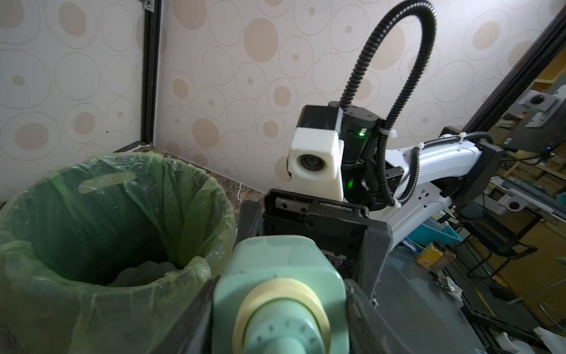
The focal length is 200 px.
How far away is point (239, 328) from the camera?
73 millimetres

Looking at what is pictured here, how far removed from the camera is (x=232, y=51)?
61.4 cm

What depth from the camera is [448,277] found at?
2.505 feet

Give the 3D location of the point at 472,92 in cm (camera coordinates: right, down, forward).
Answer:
(56.0, -23.2, 57.8)

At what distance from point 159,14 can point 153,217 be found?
597 millimetres

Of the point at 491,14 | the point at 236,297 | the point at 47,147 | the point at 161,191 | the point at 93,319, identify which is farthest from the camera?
the point at 491,14

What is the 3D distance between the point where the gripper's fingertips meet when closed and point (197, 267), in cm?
12.8

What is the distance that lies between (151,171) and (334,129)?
278 mm

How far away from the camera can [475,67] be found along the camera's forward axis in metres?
0.550

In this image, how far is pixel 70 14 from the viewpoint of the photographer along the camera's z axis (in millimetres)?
414

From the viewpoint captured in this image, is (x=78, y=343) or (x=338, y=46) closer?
(x=78, y=343)

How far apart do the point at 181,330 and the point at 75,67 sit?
0.663 metres

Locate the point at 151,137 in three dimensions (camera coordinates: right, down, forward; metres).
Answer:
(-0.499, -0.143, 0.763)

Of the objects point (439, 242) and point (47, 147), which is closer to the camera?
point (47, 147)

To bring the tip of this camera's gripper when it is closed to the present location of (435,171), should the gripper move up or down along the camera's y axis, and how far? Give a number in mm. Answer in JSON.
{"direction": "up", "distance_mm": 59}

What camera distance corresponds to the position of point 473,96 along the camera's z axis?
1.910 feet

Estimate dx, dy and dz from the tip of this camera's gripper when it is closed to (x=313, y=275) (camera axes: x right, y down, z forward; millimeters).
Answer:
(13, -12, -13)

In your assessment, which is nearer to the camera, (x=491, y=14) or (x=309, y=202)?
(x=309, y=202)

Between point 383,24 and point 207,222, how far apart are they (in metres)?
0.306

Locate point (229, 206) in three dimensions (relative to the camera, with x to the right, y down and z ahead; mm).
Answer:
(-69, 38, 267)

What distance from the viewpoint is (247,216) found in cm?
18.1

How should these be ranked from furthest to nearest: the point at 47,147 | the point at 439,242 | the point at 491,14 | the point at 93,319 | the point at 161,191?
the point at 439,242, the point at 491,14, the point at 47,147, the point at 161,191, the point at 93,319

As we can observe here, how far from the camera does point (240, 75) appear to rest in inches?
25.26

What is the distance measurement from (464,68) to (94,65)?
99.1cm

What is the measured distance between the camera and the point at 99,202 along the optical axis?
0.855 ft

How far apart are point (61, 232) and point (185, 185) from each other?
140mm

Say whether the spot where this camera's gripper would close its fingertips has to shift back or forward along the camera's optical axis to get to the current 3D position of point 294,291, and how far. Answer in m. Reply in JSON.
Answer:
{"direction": "back", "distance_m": 0.021}
